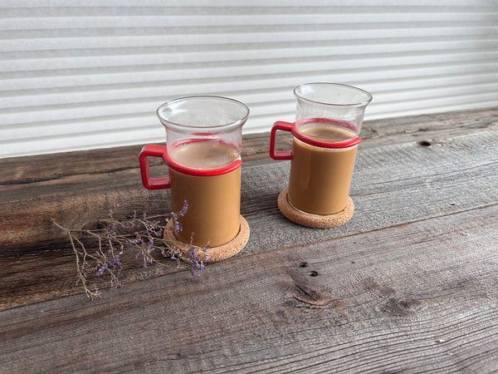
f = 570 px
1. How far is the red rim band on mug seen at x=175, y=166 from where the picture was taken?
21 in
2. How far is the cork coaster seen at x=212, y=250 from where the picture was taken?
23 in
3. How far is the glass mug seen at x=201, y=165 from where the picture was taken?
22 in
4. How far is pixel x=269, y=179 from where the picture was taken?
29 in
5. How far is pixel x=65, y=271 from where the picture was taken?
22 in
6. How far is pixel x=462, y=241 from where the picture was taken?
25 in
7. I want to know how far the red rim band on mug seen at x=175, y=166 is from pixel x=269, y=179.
9 in
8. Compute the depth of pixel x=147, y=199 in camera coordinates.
27 in
